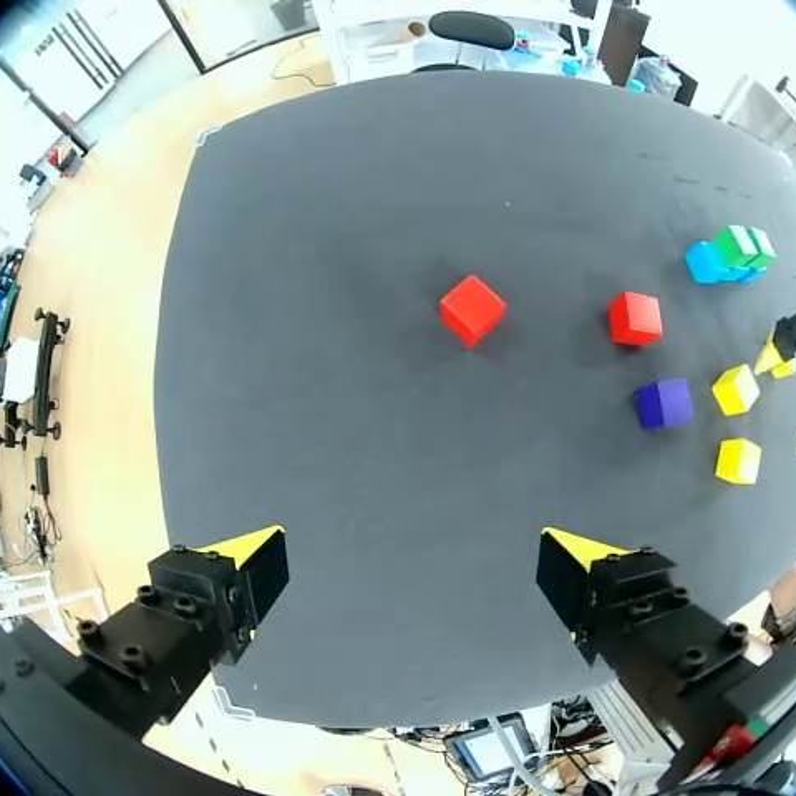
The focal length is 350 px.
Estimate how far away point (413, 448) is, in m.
0.227
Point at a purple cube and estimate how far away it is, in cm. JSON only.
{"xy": [665, 405], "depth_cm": 18.9}
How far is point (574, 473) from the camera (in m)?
0.217
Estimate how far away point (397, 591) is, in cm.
21.4
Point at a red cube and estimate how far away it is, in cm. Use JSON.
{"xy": [470, 307], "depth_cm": 20.9}
